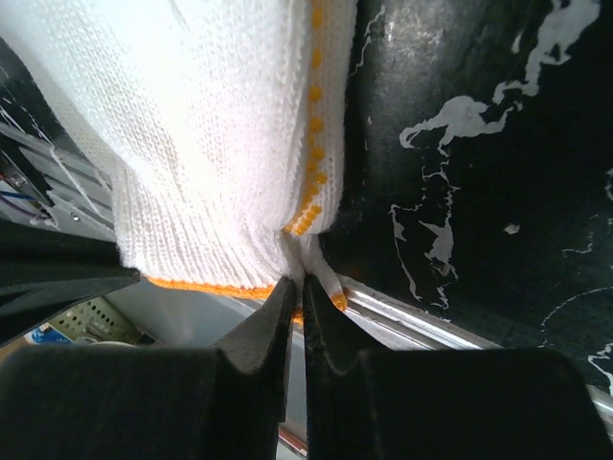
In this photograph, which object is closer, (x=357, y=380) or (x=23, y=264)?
(x=357, y=380)

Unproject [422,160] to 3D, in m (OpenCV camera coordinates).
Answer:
(0.027, -0.017, 0.087)

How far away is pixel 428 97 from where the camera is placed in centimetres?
7.5

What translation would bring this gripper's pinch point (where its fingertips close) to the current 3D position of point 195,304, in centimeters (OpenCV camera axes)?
(-9.1, 3.9, 16.6)

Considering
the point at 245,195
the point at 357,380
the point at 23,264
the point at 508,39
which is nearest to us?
the point at 357,380

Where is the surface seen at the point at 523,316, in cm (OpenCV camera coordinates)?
(6.2, 2.4, 10.7)

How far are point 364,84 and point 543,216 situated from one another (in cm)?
4.8

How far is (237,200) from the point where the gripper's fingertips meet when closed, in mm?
50

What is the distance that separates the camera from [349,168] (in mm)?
103

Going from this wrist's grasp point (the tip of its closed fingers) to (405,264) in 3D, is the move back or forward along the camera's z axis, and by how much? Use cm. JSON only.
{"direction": "back", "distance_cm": 2.9}

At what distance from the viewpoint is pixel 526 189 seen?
0.078 m

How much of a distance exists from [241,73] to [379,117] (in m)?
0.032

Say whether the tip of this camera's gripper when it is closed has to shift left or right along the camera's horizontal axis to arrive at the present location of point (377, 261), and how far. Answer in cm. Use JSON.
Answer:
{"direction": "right", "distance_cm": 2.6}

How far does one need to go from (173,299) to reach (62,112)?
25.5cm

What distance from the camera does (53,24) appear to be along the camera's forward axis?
0.096 meters

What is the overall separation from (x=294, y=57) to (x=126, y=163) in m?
0.080

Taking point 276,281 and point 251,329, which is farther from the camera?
point 276,281

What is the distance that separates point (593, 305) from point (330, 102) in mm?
79

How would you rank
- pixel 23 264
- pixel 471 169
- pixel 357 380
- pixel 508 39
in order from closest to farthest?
pixel 357 380
pixel 508 39
pixel 471 169
pixel 23 264

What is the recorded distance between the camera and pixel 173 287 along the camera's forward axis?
160mm

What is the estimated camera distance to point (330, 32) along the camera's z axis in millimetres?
70

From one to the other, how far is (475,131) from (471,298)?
58mm

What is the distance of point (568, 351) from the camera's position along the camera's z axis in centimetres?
10.6

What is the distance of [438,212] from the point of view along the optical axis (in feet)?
0.316

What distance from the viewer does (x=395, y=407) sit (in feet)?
0.099

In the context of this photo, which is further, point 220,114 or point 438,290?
point 438,290

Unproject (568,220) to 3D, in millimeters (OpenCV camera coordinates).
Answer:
(55, -3, 78)
